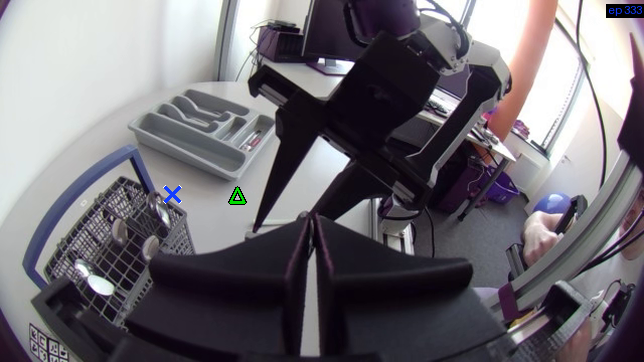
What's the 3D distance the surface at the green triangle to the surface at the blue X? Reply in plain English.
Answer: They're about 14.4 centimeters apart.
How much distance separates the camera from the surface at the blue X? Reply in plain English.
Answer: Around 41.1 centimeters.
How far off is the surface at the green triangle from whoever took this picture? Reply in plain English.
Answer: Roughly 46.1 centimeters.
